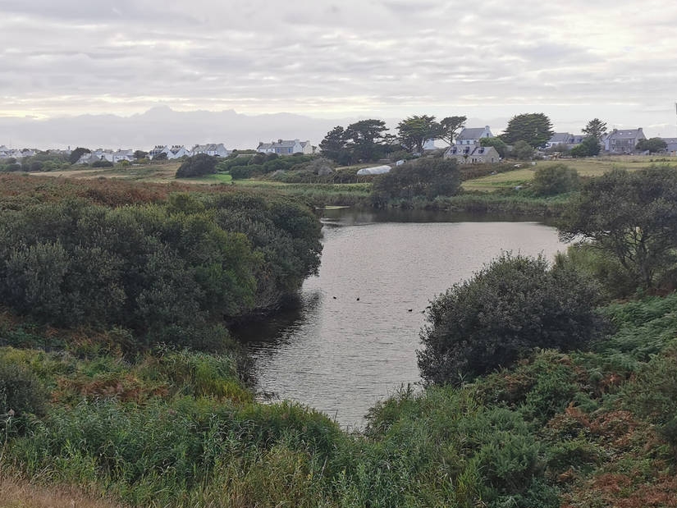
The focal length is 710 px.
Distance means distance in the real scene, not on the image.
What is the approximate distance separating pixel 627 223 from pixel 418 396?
1589 cm

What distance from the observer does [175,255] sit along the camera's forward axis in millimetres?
26516

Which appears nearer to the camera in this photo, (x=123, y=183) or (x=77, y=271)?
(x=77, y=271)

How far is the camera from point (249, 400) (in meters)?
19.0

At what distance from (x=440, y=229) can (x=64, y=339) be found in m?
48.1

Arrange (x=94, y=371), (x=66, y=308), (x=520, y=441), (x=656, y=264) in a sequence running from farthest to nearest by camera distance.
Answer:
1. (x=656, y=264)
2. (x=66, y=308)
3. (x=94, y=371)
4. (x=520, y=441)

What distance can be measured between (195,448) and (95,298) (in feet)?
43.9

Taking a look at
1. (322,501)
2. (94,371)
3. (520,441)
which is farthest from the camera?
(94,371)

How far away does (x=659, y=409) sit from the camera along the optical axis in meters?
14.8

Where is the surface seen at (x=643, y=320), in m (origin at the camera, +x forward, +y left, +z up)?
(24.75, -10.07, -2.24)

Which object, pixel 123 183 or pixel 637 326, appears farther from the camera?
pixel 123 183

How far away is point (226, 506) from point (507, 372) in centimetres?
1173

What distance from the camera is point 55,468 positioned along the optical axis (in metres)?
10.4

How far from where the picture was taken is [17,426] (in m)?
12.2

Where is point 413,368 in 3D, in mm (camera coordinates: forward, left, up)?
(25009, -2577, -4021)

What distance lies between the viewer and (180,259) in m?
26.4

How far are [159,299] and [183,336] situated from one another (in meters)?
1.59

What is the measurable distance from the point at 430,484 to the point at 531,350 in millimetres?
9083

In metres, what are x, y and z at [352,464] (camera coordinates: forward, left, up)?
(12.96, -0.24, -3.86)

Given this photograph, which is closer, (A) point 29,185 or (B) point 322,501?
(B) point 322,501

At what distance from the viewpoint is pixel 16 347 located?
2081cm

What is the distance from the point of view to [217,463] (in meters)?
11.3

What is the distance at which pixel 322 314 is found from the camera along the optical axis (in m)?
34.0
